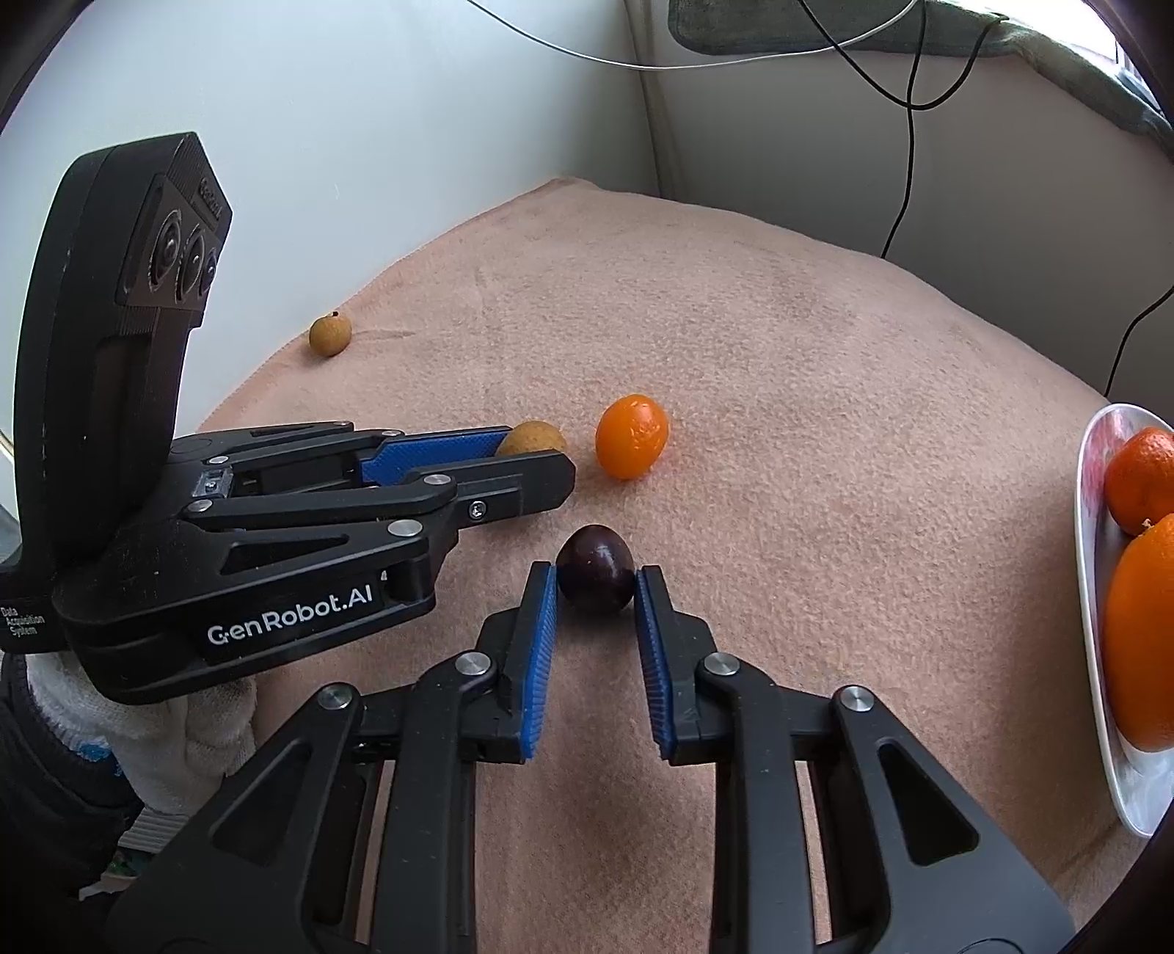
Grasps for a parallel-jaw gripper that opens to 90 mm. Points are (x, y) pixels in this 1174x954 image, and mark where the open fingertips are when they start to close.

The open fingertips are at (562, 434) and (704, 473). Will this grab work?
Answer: Yes

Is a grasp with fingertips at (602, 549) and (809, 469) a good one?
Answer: No

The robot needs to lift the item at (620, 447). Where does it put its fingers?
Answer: [[568, 456], [701, 432]]

